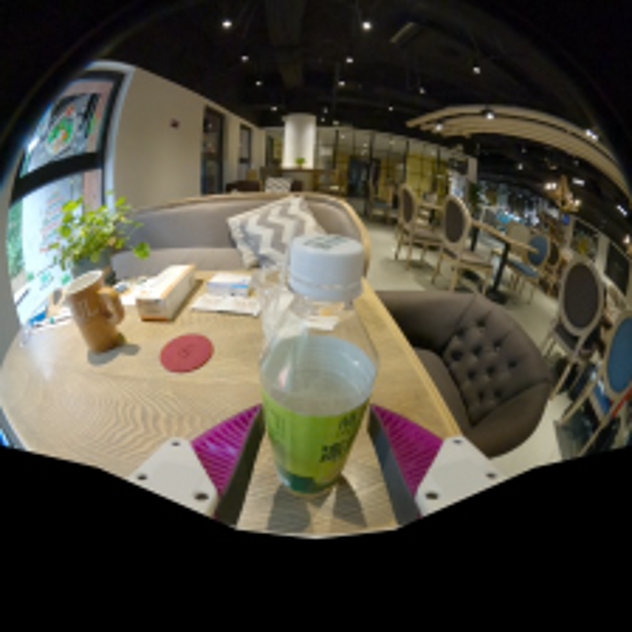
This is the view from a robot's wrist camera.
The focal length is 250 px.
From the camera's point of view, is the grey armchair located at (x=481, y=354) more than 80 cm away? No.
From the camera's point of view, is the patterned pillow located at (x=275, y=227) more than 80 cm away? Yes.
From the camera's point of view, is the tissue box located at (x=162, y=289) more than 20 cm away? Yes.
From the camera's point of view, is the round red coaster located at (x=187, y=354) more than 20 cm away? Yes.
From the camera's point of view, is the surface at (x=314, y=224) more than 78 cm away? Yes.
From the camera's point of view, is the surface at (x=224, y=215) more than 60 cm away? Yes.
